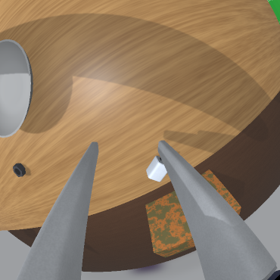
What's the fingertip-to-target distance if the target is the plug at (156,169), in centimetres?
It's 9.0 centimetres.
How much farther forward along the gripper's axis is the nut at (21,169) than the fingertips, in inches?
About 2.5 inches.
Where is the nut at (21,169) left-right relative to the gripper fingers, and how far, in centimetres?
Approximately 20.3 centimetres to the left.
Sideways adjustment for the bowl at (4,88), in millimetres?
Probably 209 millimetres to the left.
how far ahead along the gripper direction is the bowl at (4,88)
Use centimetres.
Roughly 7.8 centimetres ahead of the tips.
